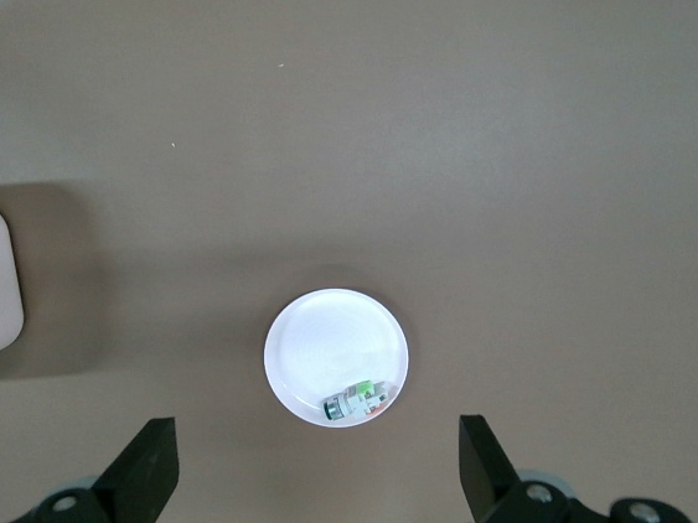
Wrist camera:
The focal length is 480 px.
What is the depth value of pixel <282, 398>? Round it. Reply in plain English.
The camera is separated from pixel <282, 398> by 62 cm.
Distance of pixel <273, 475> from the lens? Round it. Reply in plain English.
Pixel <273, 475> sits 66 cm from the camera.
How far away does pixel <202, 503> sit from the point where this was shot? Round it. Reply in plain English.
The distance between the lens and pixel <202, 503> is 67 cm.
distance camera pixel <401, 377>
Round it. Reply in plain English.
The distance between the lens and pixel <401, 377> is 62 cm.
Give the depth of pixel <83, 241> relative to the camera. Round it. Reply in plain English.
From where the picture was taken, pixel <83, 241> is about 62 cm away.
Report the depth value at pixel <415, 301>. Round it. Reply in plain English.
The range from the camera to pixel <415, 301> is 61 cm.
